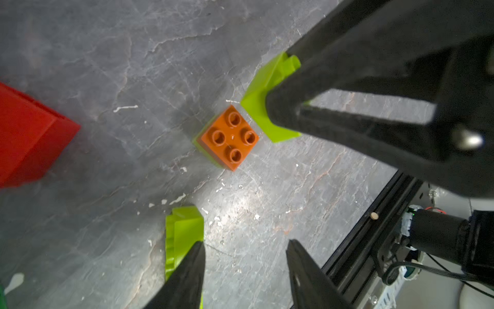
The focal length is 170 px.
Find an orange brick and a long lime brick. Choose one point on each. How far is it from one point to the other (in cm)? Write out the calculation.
Orange brick: at (230, 137), depth ~ 11.7 cm
Long lime brick: at (184, 229), depth ~ 11.4 cm
Difference across the image ~ 6.4 cm
Depth difference = 11.7 - 11.4 = 0.3 cm
Straight-line distance = sqrt(difference across the image**2 + depth difference**2) = sqrt(6.4**2 + 0.3**2) = 6.4 cm
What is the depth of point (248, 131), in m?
0.12
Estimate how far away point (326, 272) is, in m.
0.22
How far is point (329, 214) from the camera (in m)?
0.22
